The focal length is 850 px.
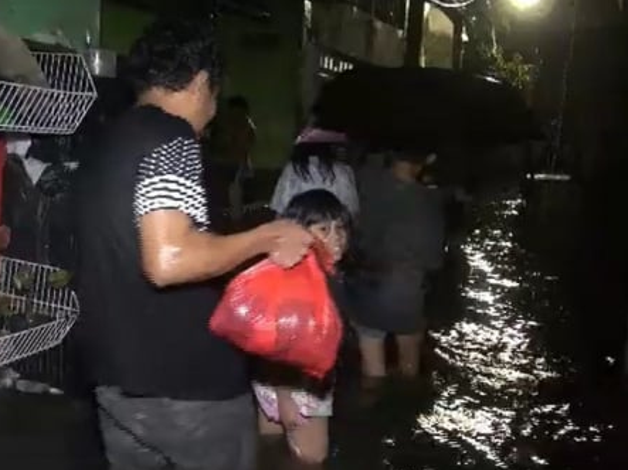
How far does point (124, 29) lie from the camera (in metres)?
8.97

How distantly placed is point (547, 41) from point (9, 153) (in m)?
16.2

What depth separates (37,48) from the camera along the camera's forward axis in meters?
4.77

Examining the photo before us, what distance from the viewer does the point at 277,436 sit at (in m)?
5.03

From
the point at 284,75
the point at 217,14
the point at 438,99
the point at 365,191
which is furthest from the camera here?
the point at 284,75

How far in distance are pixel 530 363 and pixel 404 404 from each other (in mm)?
1795

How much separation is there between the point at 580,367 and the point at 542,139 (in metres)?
2.93

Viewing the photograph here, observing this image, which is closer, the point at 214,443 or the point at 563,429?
the point at 214,443

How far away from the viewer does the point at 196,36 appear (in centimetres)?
277

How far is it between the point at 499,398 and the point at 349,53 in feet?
36.9

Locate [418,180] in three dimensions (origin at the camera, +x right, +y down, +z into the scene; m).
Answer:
(0.76, -0.40, 6.28)

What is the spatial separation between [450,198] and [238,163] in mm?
6359

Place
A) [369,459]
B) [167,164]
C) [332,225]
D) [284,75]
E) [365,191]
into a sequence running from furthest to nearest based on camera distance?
[284,75], [365,191], [369,459], [332,225], [167,164]

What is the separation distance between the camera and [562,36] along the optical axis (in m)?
18.1

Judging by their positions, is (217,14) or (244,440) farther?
(217,14)

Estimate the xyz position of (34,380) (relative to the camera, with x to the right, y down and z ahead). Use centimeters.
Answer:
(-174, 90, 520)

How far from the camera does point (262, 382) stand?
176 inches

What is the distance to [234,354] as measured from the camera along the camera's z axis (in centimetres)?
286

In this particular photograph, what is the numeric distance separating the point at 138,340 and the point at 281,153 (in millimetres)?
11137

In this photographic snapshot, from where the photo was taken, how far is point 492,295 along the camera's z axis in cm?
1026

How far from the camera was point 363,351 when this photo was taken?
637cm

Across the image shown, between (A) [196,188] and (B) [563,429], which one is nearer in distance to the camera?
(A) [196,188]

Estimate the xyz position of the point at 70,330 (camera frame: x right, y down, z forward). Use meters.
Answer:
(-1.40, 0.55, 4.83)
